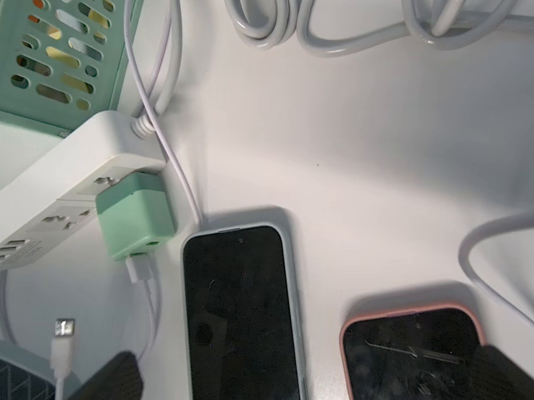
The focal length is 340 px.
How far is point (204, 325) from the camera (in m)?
0.21
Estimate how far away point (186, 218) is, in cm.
23.8
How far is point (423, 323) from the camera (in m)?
0.18
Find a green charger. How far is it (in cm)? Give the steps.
Position in the image: (130, 204)
Edges: (100, 224), (168, 204)
Apparent size = sqrt((168 - 100)^2 + (224 - 204)^2) = 71 px
Physical size: about 4.5 cm
Depth = focal length * physical size / apparent size = 340 * 4.5 / 71 = 21.5 cm
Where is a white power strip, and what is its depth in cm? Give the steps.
Position in the image: (42, 206)
Edges: (30, 167), (77, 230)
Apparent size = sqrt((77 - 30)^2 + (230 - 167)^2) = 79 px
Physical size: about 5.7 cm
Depth = focal length * physical size / apparent size = 340 * 5.7 / 79 = 24.5 cm
